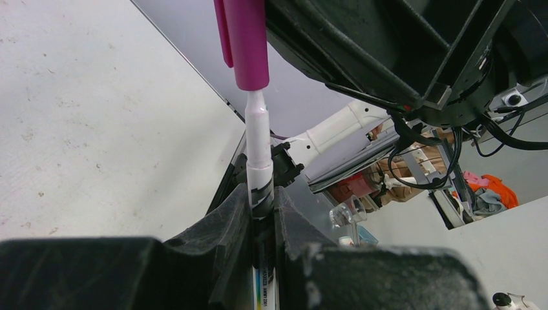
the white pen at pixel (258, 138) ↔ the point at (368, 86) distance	48 mm
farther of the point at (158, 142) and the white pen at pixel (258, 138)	The point at (158, 142)
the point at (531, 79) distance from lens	172 mm
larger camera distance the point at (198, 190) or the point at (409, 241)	The point at (409, 241)
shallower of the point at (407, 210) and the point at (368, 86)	The point at (368, 86)
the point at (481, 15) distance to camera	108 mm
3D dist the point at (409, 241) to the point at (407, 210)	360 mm
